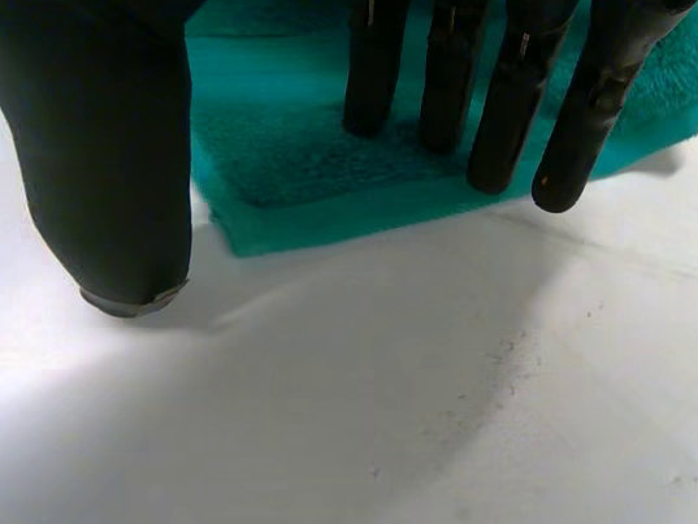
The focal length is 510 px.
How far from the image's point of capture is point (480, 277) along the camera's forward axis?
0.475 ft

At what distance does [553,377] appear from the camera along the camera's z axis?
0.129 metres

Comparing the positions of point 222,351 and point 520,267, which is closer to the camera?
point 222,351

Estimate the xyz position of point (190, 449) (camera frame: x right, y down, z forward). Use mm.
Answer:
(-31, 36, 100)

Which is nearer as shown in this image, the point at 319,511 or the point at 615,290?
the point at 319,511

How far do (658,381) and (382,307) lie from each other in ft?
0.262

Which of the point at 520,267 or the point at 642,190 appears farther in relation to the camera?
the point at 642,190

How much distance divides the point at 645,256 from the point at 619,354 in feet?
0.166

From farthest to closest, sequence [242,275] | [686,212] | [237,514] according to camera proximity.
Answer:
[686,212]
[242,275]
[237,514]

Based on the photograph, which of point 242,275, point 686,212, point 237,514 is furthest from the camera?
point 686,212

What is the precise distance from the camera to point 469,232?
6.09 inches

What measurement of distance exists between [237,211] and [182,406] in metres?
0.058

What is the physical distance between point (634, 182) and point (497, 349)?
12.3cm

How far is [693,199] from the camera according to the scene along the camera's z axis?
0.210 metres

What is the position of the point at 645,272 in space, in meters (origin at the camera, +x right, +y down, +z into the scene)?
(0.100, 0.003, 0.167)

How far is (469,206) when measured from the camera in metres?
0.163

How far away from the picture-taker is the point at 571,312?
14.6 centimetres

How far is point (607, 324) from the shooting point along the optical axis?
0.480 feet

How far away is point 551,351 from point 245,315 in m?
0.080

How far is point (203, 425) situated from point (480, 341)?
6.9cm

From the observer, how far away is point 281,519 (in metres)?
0.096

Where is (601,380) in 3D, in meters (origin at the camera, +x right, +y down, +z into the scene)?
(0.067, 0.031, 0.132)

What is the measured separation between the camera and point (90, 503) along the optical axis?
3.64 inches
